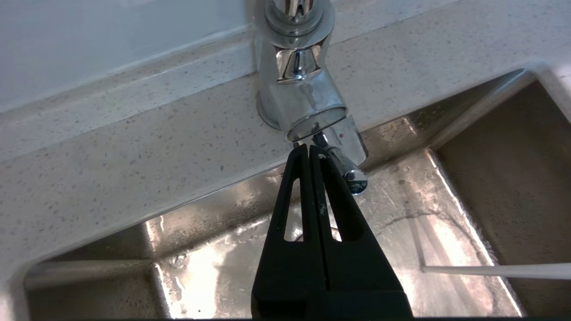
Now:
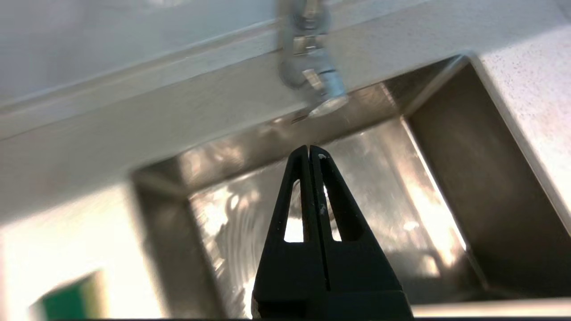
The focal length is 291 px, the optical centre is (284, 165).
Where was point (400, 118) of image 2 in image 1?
[425, 151]
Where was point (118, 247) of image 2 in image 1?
out of view
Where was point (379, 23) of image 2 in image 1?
[404, 28]
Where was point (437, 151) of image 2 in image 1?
[482, 196]
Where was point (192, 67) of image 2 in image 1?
[123, 103]
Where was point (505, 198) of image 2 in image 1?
out of view
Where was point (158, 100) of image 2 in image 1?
[74, 156]
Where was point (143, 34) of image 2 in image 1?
out of view
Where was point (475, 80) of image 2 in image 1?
[552, 106]
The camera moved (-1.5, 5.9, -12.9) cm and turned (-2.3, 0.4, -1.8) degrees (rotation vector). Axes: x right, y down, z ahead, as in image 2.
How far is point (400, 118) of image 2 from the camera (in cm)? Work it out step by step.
Match in image 1: (425, 151)
Lens distortion: small
Corrected for the turn = (425, 151) rotated by (2.3, -0.4, 1.8) degrees = (423, 144)
Parallax in y = 144 - 118 = 26 px
Pixels from centre = 144 - 165 = -21 px
Depth = (focal length × move down - pixels from centre × move ahead) / parallax = (291 × 5.9 - (-21) × (-12.9)) / 26 = (1716.9 - 270.9) / 26 = 1446 / 26 = 55.6 cm
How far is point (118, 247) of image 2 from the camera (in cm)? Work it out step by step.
Match in image 1: out of view, so can't triangulate
Depth ≈ 32.5 cm
